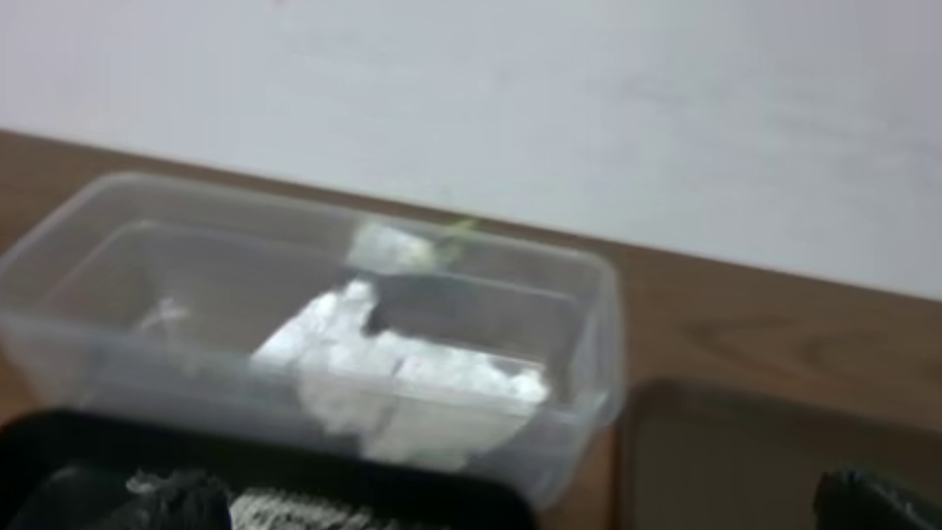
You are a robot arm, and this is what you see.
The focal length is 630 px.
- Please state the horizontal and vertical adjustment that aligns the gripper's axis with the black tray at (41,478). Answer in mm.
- Left by 252 millimetres, then down by 168 millimetres.
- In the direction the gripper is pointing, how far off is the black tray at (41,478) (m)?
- ~0.178 metres.
